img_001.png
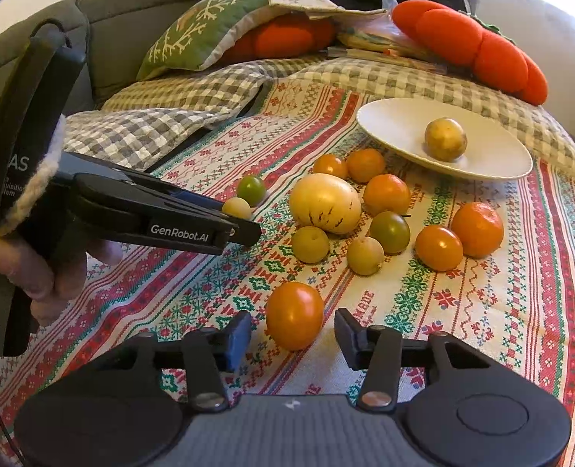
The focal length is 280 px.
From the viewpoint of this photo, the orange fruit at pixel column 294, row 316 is 0.144 metres away.
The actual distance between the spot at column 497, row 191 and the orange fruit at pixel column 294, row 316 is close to 0.268 metres.
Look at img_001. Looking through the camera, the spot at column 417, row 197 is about 0.250 metres away.
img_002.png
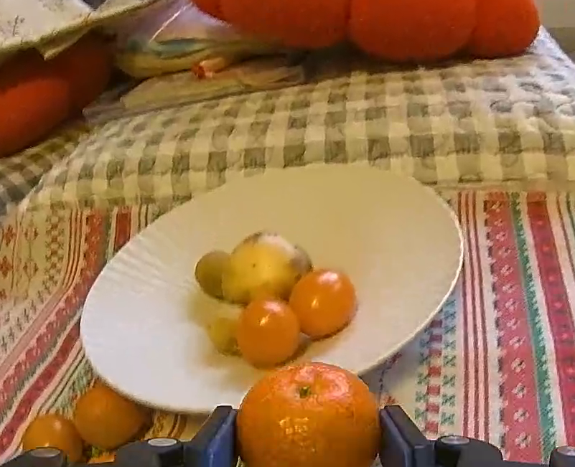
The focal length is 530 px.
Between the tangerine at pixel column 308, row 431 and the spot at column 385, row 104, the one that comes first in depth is the tangerine at pixel column 308, row 431.
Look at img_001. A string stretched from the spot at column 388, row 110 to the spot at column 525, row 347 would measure 0.317 metres.
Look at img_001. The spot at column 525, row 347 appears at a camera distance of 0.128 metres.
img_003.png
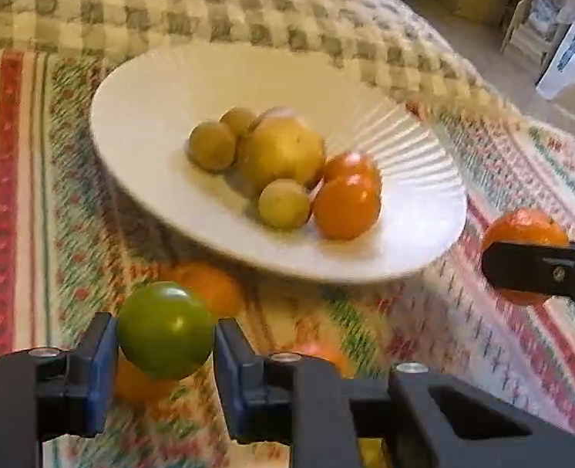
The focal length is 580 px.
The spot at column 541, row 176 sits 0.489 metres from the camera.
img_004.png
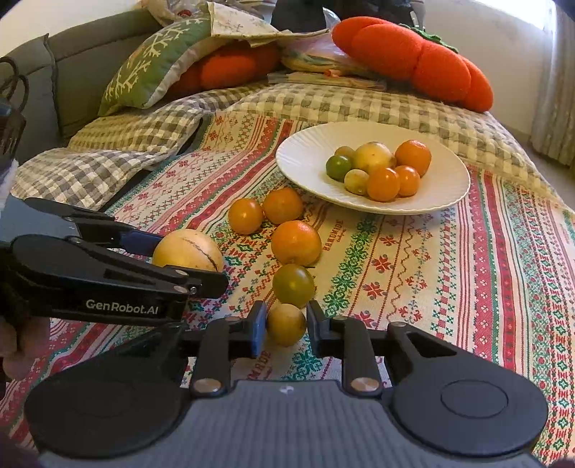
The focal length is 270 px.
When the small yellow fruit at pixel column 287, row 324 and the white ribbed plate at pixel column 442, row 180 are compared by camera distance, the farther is the white ribbed plate.
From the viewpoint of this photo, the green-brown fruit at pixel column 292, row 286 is 0.180 metres away.
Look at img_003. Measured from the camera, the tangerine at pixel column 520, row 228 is 0.225 metres away.
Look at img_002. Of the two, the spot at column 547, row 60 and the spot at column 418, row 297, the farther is the spot at column 547, row 60.
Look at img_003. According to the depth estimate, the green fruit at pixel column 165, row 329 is 0.143 metres from the camera.
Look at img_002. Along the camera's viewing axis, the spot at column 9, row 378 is 0.328 metres out.
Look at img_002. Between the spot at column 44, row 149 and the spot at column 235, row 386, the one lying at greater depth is the spot at column 44, row 149.
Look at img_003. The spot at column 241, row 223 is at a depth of 0.290 metres.
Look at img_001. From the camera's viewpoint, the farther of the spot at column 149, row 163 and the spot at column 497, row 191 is the spot at column 149, row 163.
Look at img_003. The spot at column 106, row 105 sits 0.291 metres from the camera.
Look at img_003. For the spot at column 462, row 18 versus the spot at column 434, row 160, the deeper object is the spot at column 462, row 18.
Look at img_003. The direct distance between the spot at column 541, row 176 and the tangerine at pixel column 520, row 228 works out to 0.302 metres.
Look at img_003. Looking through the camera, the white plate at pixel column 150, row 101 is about 0.323 metres away.
